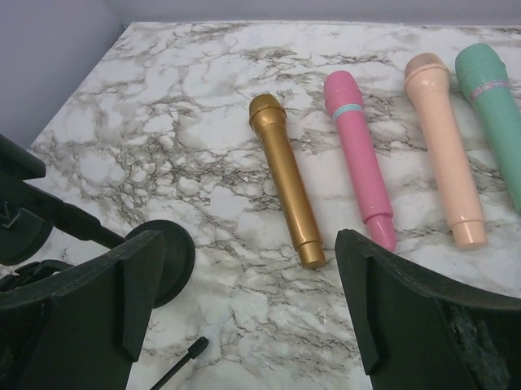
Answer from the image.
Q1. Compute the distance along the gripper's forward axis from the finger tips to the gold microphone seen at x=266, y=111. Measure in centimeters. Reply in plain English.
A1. The gripper's remaining advance to be level with the gold microphone seen at x=266, y=111 is 25.8 cm.

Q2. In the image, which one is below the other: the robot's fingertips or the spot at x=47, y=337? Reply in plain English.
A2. The spot at x=47, y=337 appears below the robot's fingertips in the image.

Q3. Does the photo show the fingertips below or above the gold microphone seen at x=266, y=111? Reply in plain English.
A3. In the photo, the fingertips are below the gold microphone seen at x=266, y=111.

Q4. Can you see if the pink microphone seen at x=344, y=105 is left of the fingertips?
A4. no

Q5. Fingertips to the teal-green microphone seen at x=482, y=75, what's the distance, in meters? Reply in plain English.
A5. From the fingertips, the distance to the teal-green microphone seen at x=482, y=75 comes to 0.345 m.

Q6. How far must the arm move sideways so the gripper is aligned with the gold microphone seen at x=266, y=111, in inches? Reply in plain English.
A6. The sideways correction needed to align the end effector with the gold microphone seen at x=266, y=111 is 0.5 in to the right.

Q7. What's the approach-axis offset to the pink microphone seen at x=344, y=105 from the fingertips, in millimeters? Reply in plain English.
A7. For the fingertips to be even with the pink microphone seen at x=344, y=105, the arm must advance 243 mm.

